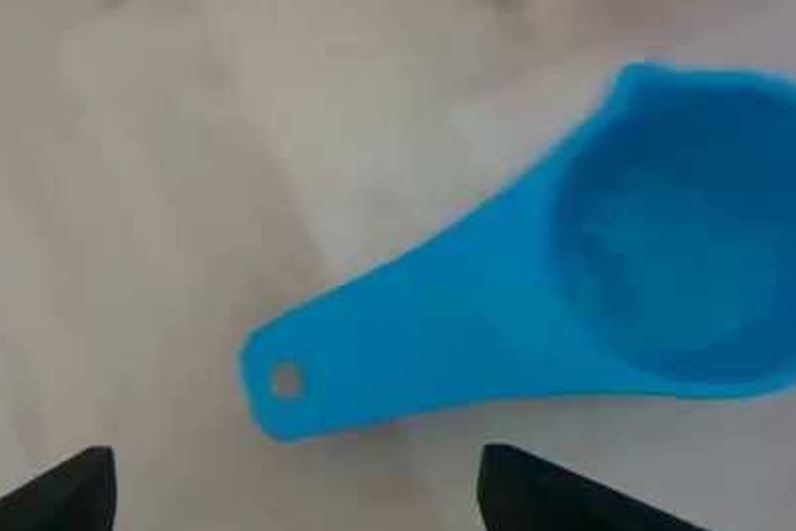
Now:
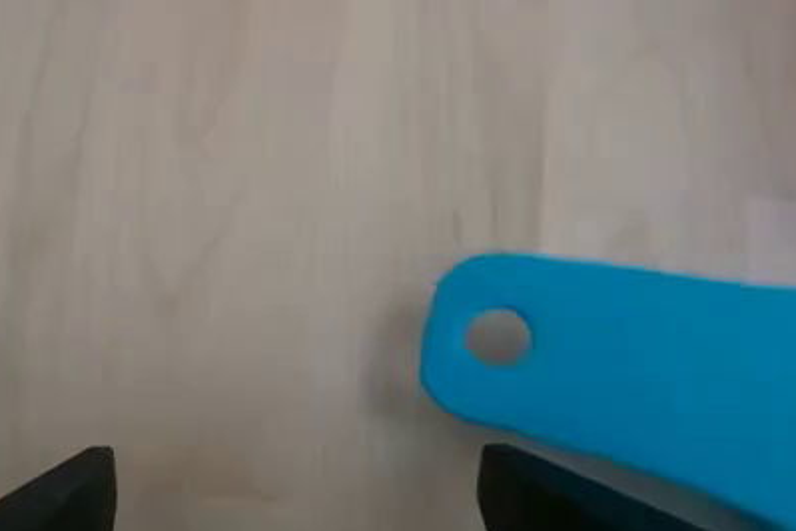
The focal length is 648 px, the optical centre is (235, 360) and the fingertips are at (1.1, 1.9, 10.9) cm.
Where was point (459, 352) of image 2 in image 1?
[272, 401]
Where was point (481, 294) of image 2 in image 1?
[267, 359]
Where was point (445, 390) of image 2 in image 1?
[275, 427]
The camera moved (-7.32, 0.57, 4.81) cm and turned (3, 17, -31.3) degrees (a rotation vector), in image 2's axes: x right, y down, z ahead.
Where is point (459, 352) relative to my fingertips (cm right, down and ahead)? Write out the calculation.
Same point in image 1: (272, 401)
Lens distortion: small
Corrected for the turn = (272, 401) rotated by (-3, -17, 31.3) degrees = (49, 397)
Disparity in x = 49 - 459 = -410 px
Pixels from centre = 49 - 235 = -186 px
Depth = (focal length × move right - pixels from centre × move ahead) / disparity = (648 × (-7.32) - (-186) × 4.81) / (-410) = (-4743.36 - (-894.66)) / (-410) = -3848.7 / (-410) = 9.4 cm
Right of the camera = (x - centre x) × depth / focal length = (459 - 235) × 9.4 / 648 = 3.2 cm
Down from the camera = (y - centre y) × depth / focal length = (352 - 360) × 9.4 / 648 = -0.1 cm
Offset = (right, down, depth) - fingertips = (3.2, -0.1, 9.4) - (1.1, 1.9, 10.9) = (2.1, -2.0, -1.5) cm
Would the fingertips close on that exact spot? no
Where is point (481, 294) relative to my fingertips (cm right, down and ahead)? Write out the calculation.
Same point in image 1: (267, 359)
Lens distortion: small
Corrected for the turn = (267, 359) rotated by (-3, -17, 31.3) degrees = (67, 357)
Disparity in x = 67 - 481 = -414 px
Pixels from centre = 67 - 235 = -168 px
Depth = (focal length × move right - pixels from centre × move ahead) / disparity = (648 × (-7.32) - (-168) × 4.81) / (-414) = (-4743.36 - (-808.08)) / (-414) = -3935.28 / (-414) = 9.5 cm
Right of the camera = (x - centre x) × depth / focal length = (481 - 235) × 9.5 / 648 = 3.6 cm
Down from the camera = (y - centre y) × depth / focal length = (294 - 360) × 9.5 / 648 = -1.0 cm
Offset = (right, down, depth) - fingertips = (3.6, -1.0, 9.5) - (1.1, 1.9, 10.9) = (2.5, -2.9, -1.4) cm
Would the fingertips close on that exact spot? no
